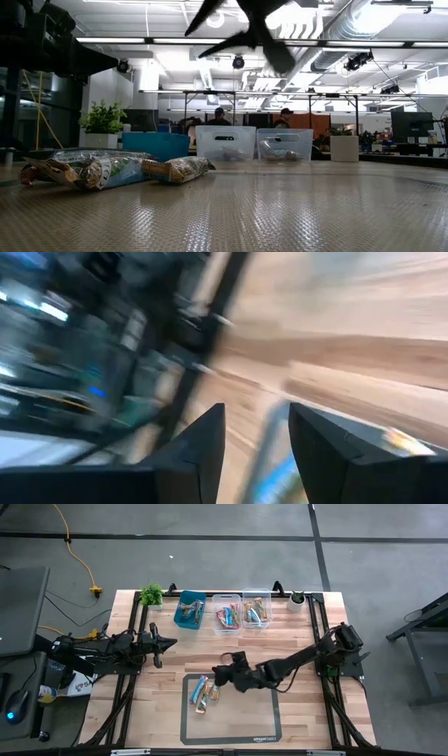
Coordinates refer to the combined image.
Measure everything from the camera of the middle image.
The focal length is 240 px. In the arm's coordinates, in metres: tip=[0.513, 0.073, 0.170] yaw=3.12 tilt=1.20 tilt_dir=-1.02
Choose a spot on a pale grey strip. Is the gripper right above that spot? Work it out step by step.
Pale grey strip: pixel (268, 431)
Where the gripper would land: (416, 456)
Error right in the picture ≈ -0.160 m
Error up in the picture ≈ 0.059 m
Picture right, in the arm's axes = (cos(yaw), sin(yaw)) = (cos(3.12), sin(3.12)) = (-1.000, 0.022)
Picture up, in the arm's axes = (-sin(yaw), cos(yaw)) = (-0.022, -1.000)
Move = error right × picture right + error up × picture up = -0.160 × (-1.000, 0.022) + 0.059 × (-0.022, -1.000) = (0.159, -0.063) m
New position = tip + move = (0.513, 0.073) + (0.159, -0.063) = (0.672, 0.010) m
Length of the move = √(0.159² + (-0.063)²) = 0.171 m
Lined up (within 0.02 m)? 0.171 ≥ 0.02, so no
